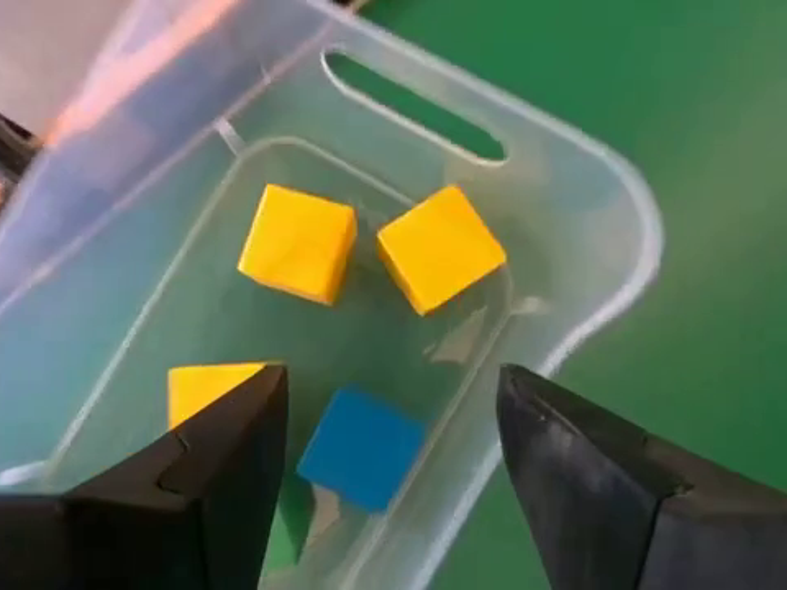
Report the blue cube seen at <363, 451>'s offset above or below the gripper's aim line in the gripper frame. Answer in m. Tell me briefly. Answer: You'd move 0.035 m down.
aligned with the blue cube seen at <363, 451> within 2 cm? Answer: No.
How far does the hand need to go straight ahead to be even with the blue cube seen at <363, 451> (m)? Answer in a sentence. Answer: Projected onto the approach axis, the distance from the fingertips to the blue cube seen at <363, 451> comes to 0.029 m.
